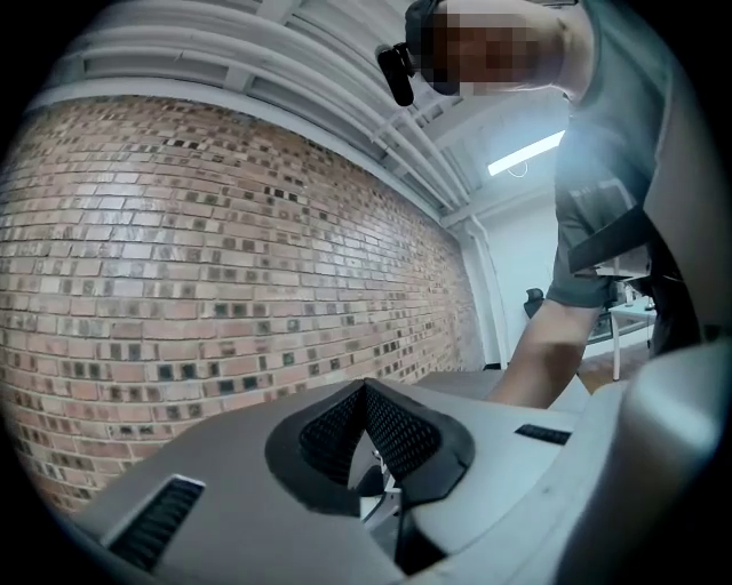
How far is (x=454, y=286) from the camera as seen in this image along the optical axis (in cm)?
204.5

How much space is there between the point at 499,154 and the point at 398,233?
6.617 ft

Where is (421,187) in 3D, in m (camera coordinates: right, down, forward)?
(0.783, -1.419, 2.182)

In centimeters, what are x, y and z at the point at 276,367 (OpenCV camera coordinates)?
(-31.4, 28.0, 52.4)

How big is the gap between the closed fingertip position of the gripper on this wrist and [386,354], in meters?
0.862

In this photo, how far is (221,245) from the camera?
0.488 m

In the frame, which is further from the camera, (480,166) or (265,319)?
(480,166)

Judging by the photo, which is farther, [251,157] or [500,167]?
[500,167]

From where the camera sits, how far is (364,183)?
1.214 metres

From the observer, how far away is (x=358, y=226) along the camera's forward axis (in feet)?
3.360

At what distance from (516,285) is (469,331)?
112.6cm

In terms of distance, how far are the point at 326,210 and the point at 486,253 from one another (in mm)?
2527

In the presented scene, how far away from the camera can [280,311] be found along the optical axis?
1.939 feet

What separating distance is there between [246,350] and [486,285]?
113.79 inches

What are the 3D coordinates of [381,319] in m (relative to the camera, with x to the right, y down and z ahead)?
(0.084, 0.182, 0.952)

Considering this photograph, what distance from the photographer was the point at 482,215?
2.137 metres

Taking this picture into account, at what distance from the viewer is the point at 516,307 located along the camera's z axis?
7.028ft

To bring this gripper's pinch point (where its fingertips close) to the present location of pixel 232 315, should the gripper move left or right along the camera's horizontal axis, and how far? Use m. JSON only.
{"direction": "left", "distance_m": 0.444}

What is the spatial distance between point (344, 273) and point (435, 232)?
167.7 centimetres

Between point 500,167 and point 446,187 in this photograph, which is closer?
point 500,167

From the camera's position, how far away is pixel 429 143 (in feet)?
3.912

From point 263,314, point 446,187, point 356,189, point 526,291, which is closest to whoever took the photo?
point 263,314

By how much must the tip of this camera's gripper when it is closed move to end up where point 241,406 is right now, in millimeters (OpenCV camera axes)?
(-403, 325, 297)

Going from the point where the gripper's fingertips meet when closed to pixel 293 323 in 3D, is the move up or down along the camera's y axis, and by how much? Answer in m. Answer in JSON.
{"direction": "down", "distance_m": 0.086}

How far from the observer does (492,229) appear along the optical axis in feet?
7.880

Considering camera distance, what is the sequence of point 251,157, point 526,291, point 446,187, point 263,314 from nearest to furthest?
point 263,314 < point 251,157 < point 446,187 < point 526,291

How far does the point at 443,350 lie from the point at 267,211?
1.616 meters
